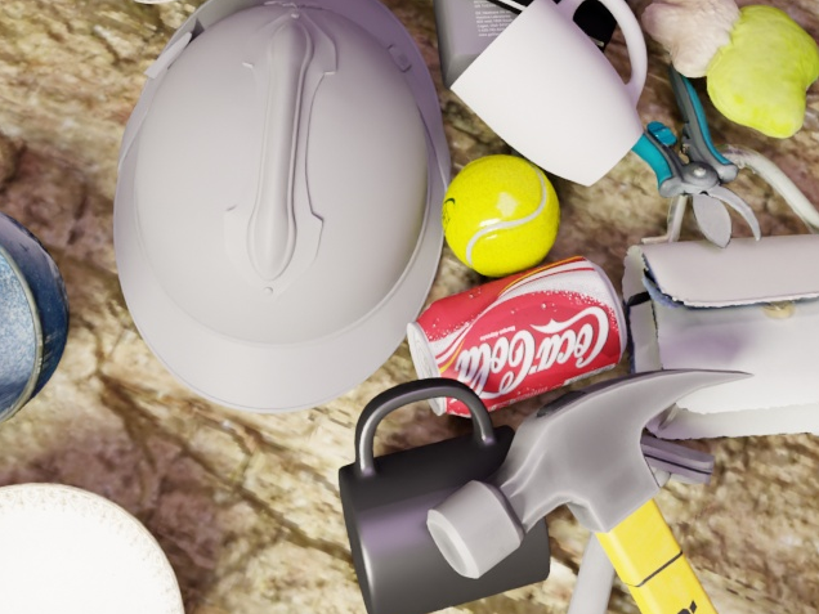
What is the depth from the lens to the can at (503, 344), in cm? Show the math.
Opposite edges: (416, 373), (621, 301)
True span across the line of sight ≈ 11.5 cm
Span in pixels = √((621 - 416)² + (373 - 301)²) = 217 px
Focal length ≈ 1180 px
Depth = focal length × true span / span in pixels = 1180 × 11.5 / 217 = 62.5 cm
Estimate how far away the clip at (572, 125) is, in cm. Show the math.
Opposite edges: (509, 141), (633, 141)
True span across the line of sight ≈ 7.2 cm
Span in pixels = 633 - 509 = 124 px
Depth = focal length × true span / span in pixels = 1180 × 7.2 / 124 = 68.5 cm
